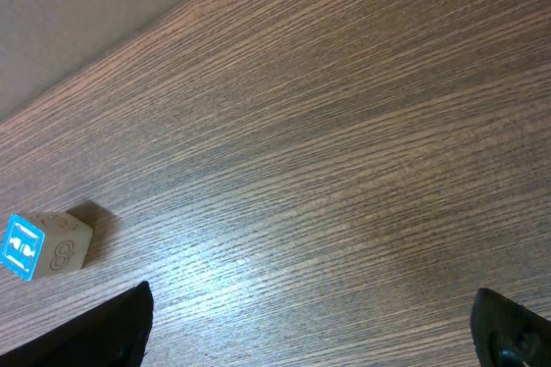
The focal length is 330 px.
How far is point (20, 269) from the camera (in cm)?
17.7
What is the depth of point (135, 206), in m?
0.196
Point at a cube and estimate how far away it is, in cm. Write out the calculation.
Location: (46, 241)
Edges: (34, 277), (55, 212)
Size in pixels = sqrt((55 - 34)^2 + (277 - 212)^2) = 68 px
Actual size: about 3.8 cm
Depth = focal length * actual size / size in pixels = 330 * 3.8 / 68 = 18.4 cm
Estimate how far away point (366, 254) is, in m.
0.159
